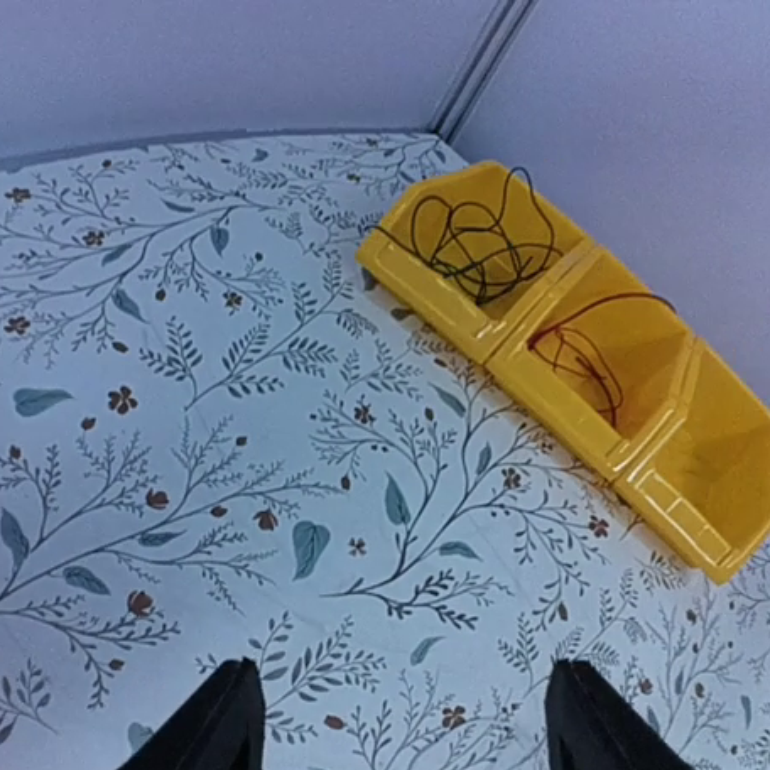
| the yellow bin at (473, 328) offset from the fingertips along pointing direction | 30.4 cm |
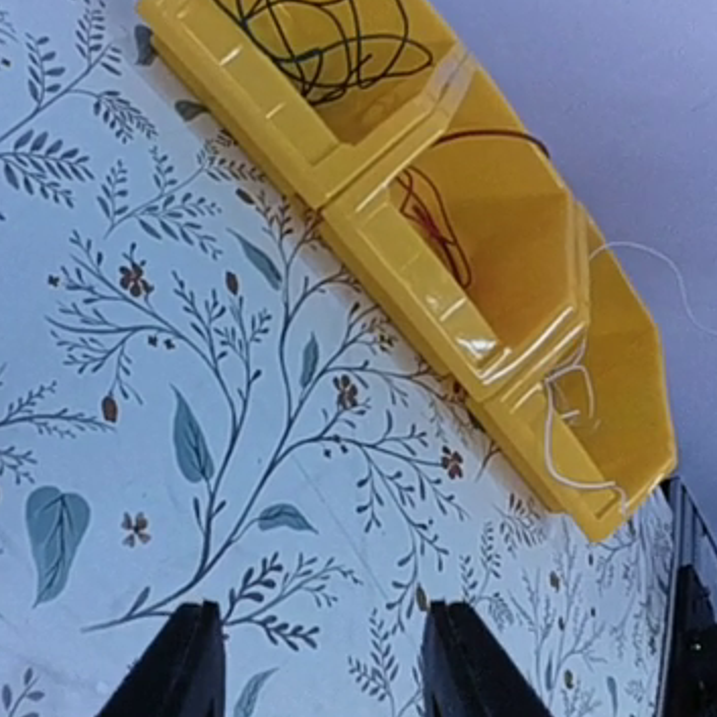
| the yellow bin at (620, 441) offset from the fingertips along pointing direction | 24.6 cm |
